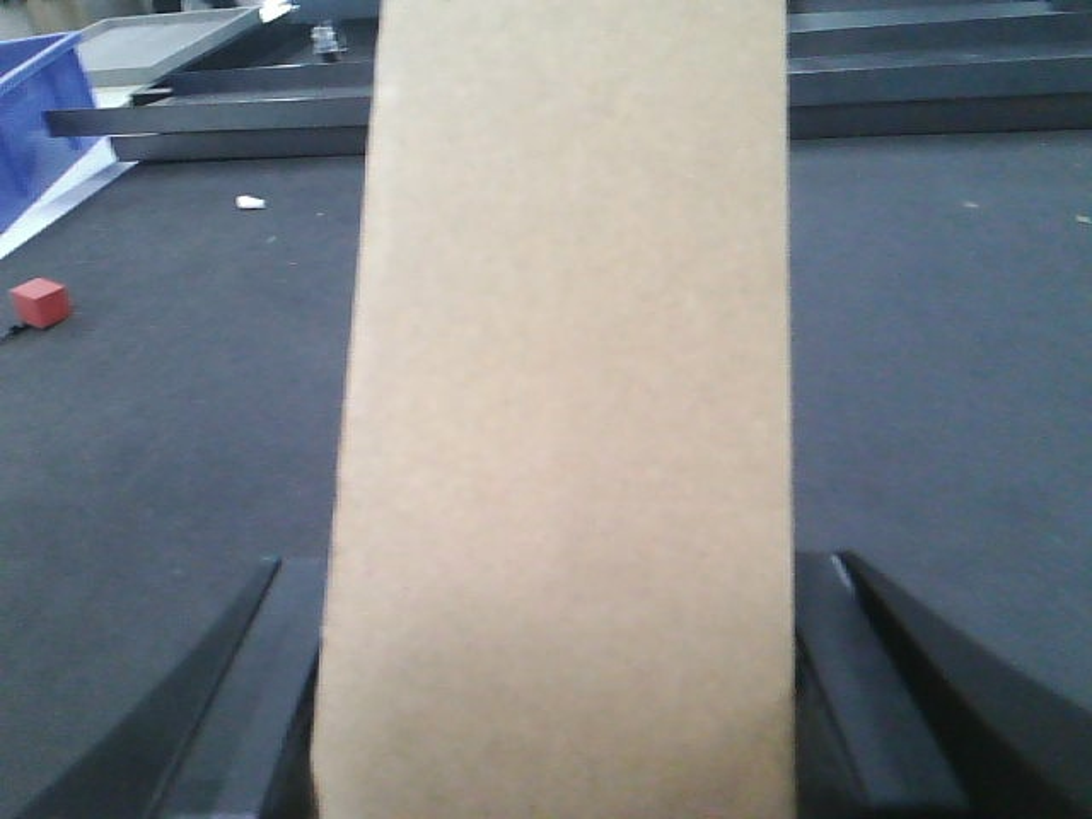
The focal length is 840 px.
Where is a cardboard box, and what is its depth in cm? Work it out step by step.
Pixel: (563, 377)
Opposite edges: (343, 409), (790, 409)
Apparent span = 790 − 343 = 447 px
Physical span ≈ 4.9 cm
Distance from the camera = focal length × physical span / apparent span = 840 × 4.9 / 447 = 9.2 cm
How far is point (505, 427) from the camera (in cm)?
9.2
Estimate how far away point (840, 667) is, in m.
0.086
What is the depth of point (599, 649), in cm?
8.8
